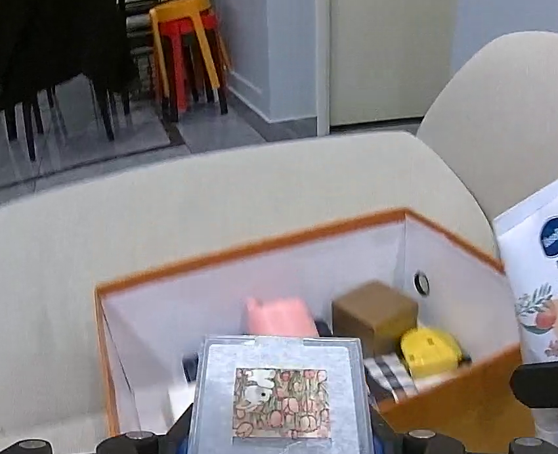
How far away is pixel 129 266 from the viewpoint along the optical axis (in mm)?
441

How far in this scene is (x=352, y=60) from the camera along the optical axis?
1.854 m

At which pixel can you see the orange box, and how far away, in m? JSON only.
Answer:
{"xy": [453, 411], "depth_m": 0.241}

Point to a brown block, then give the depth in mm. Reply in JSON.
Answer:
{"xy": [374, 309], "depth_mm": 400}

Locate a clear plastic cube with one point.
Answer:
(280, 418)

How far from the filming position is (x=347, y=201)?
52.6 centimetres

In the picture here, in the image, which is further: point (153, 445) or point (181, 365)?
point (181, 365)

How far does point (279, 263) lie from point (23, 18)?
1.758 metres

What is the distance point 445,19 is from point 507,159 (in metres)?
1.601

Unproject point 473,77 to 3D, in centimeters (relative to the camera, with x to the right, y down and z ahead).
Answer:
(25.3, -20.4, 59.3)

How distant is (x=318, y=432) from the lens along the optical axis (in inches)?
3.95

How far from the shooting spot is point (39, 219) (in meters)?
0.495

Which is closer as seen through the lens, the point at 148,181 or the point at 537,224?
the point at 537,224

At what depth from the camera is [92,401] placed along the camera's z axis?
38.6 centimetres

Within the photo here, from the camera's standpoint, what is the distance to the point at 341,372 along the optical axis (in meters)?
0.112

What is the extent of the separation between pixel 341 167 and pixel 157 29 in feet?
5.692

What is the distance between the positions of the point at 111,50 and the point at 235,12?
552mm

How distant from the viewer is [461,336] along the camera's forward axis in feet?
1.274

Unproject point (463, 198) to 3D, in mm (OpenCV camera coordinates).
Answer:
(220, -38, 559)

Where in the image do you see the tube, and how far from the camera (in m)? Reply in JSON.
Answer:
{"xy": [555, 286], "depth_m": 0.140}

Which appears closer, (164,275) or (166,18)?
(164,275)
